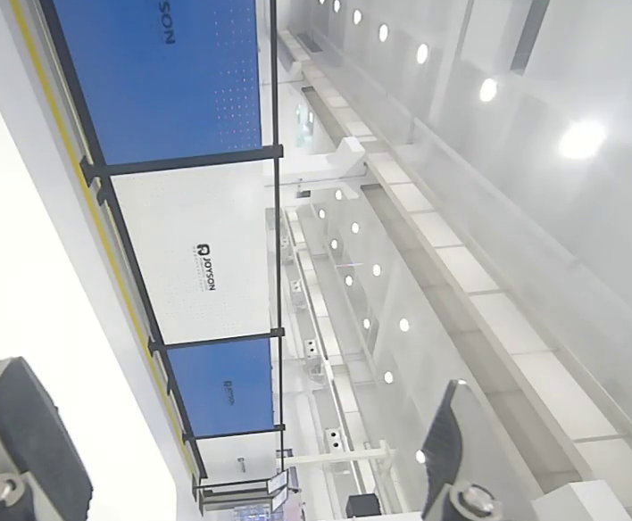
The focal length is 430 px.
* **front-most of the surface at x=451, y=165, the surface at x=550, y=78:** The surface at x=550, y=78
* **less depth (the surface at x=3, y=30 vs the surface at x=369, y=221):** The surface at x=3, y=30
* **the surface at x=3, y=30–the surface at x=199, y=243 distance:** 4.0 feet
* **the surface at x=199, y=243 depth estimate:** 7.9 feet
